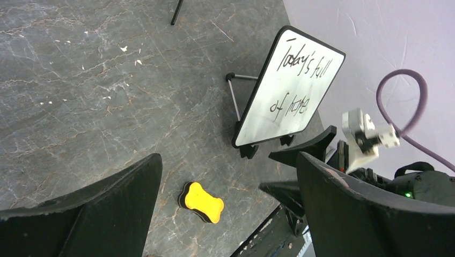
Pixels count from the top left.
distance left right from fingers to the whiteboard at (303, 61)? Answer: right 5.1 in
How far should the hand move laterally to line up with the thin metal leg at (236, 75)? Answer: right 0.6 in
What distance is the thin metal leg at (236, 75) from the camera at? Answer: 18.8 in
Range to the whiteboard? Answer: 15.8 in
